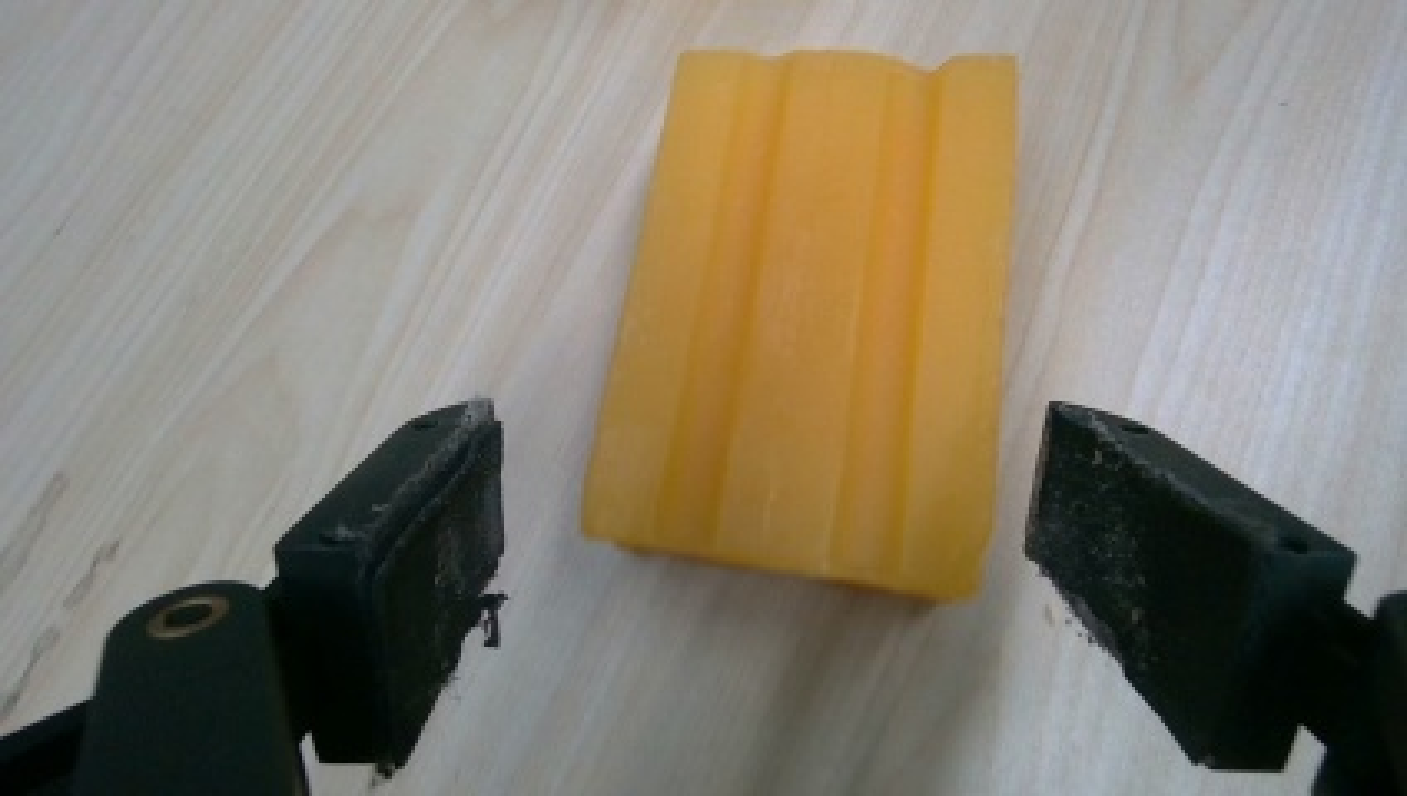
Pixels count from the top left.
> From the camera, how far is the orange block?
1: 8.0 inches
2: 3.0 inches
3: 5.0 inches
3
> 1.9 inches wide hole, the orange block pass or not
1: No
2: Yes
1
